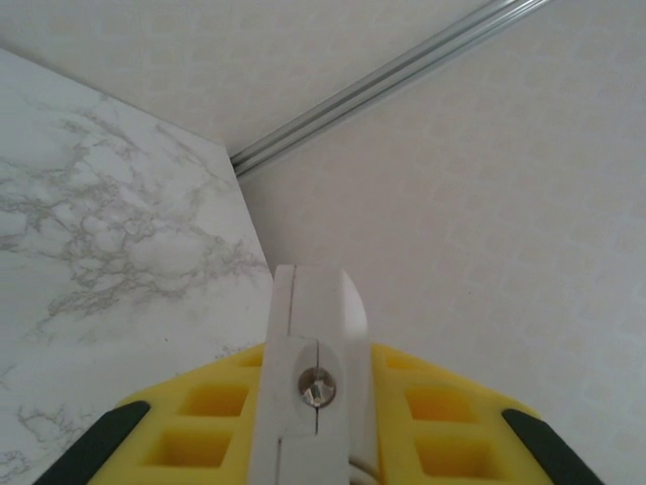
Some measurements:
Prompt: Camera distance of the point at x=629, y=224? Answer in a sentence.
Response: The point at x=629, y=224 sits 522 millimeters from the camera.

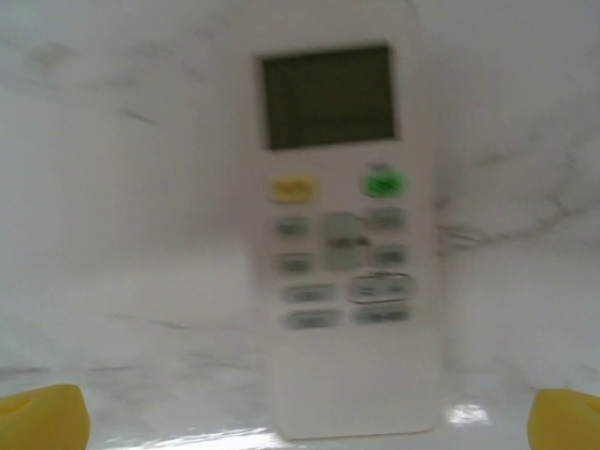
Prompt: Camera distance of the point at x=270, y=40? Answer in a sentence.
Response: The point at x=270, y=40 sits 138 millimeters from the camera.

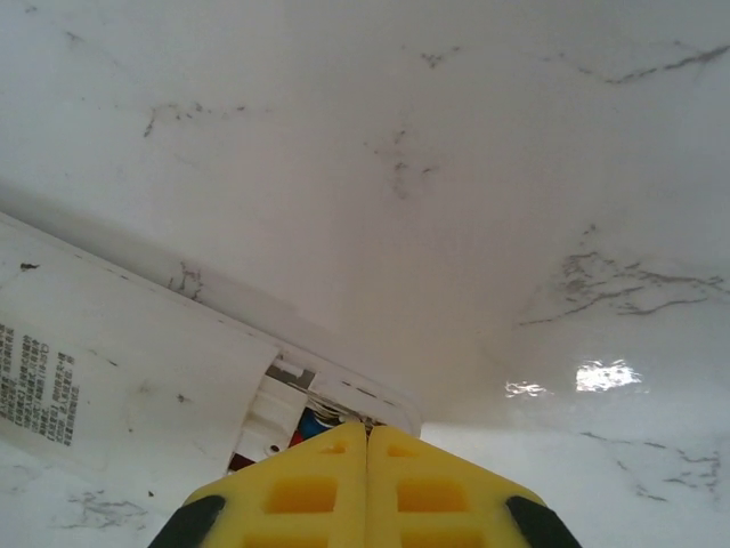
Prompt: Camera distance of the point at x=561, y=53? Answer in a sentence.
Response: The point at x=561, y=53 sits 74 millimeters from the camera.

